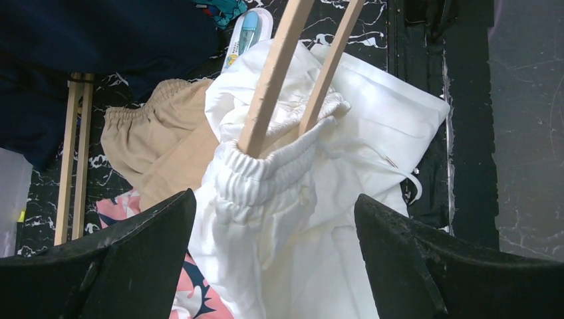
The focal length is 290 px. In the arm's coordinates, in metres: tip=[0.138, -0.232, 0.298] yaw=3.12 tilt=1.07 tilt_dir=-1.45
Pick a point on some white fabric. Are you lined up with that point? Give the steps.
White fabric: pixel (273, 226)
Spot straight below the gripper: (282, 198)
Offset right in the picture ~ -0.008 m
Offset up in the picture ~ -0.016 m
Picture right, in the arm's axes = (cos(yaw), sin(yaw)) = (cos(3.12), sin(3.12)) = (-1.000, 0.022)
Picture up, in the arm's axes = (-sin(yaw), cos(yaw)) = (-0.022, -1.000)
Move = offset right * picture right + offset up * picture up = -0.008 * (-1.000, 0.022) + (-0.016) * (-0.022, -1.000) = (0.008, 0.016) m
Target = tip + move = (0.138, -0.232) + (0.008, 0.016) = (0.146, -0.216) m
Length of the move = sqrt(0.008**2 + 0.016**2) = 0.018 m
Lined up (within 0.02 m)? 0.018 < 0.02, so yes
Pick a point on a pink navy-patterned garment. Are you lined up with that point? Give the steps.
Pink navy-patterned garment: pixel (196, 304)
Spot straight below the gripper: (282, 198)
Offset right in the picture ~ -0.180 m
Offset up in the picture ~ -0.135 m
Picture right, in the arm's axes = (cos(yaw), sin(yaw)) = (cos(3.12), sin(3.12)) = (-1.000, 0.022)
Picture up, in the arm's axes = (-sin(yaw), cos(yaw)) = (-0.022, -1.000)
Move = offset right * picture right + offset up * picture up = -0.180 * (-1.000, 0.022) + (-0.135) * (-0.022, -1.000) = (0.183, 0.131) m
Target = tip + move = (0.138, -0.232) + (0.183, 0.131) = (0.321, -0.101) m
Length of the move = sqrt(0.183**2 + 0.131**2) = 0.225 m
Lined up (within 0.02 m)? 0.225 >= 0.02, so no
